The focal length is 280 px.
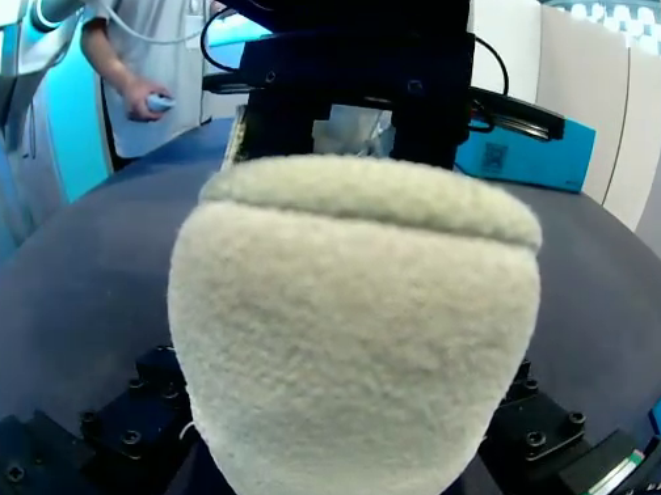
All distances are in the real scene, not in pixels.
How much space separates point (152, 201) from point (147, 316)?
0.670 feet

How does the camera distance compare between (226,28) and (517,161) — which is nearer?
(517,161)

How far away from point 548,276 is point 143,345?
313 mm

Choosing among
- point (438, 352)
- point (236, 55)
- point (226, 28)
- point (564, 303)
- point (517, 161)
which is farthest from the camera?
point (236, 55)

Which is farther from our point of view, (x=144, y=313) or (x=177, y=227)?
(x=177, y=227)

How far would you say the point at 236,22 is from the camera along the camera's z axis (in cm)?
127.0

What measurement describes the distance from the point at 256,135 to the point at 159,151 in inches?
22.67

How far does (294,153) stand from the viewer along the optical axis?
3.67 inches

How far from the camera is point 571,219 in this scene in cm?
29.0

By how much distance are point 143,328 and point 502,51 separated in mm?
2116

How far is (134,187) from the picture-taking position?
1.099ft

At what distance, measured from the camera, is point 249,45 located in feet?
0.24

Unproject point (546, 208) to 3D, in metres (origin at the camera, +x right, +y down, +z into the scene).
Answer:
(0.315, -0.052, 0.312)

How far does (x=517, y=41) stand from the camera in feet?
3.83

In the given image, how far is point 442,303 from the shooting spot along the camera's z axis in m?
0.04

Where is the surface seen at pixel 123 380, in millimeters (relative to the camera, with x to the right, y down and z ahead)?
(-115, 76, 109)

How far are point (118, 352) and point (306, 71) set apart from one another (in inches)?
7.00

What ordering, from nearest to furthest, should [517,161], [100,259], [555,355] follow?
1. [555,355]
2. [100,259]
3. [517,161]

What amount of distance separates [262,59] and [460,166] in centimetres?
43.0

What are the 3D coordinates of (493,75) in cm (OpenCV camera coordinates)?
(105.6, -109.9, 129.7)

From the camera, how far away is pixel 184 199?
29.7 cm

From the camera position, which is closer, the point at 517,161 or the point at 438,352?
the point at 438,352

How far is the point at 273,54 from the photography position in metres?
0.07
